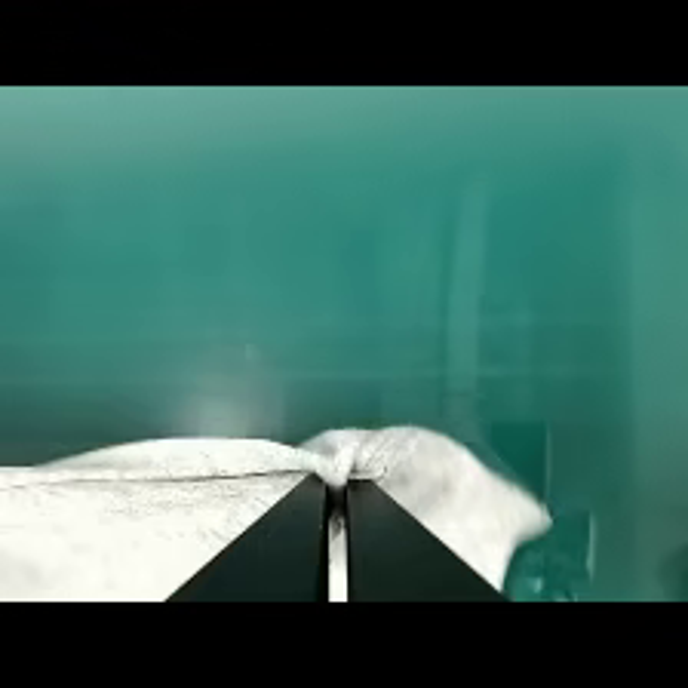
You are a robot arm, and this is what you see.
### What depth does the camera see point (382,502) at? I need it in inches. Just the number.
6

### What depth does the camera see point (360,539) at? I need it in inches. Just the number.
5

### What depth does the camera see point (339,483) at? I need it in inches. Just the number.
6

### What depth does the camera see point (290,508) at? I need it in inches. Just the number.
6

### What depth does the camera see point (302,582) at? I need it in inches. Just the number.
4

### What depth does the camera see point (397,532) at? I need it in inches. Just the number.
5

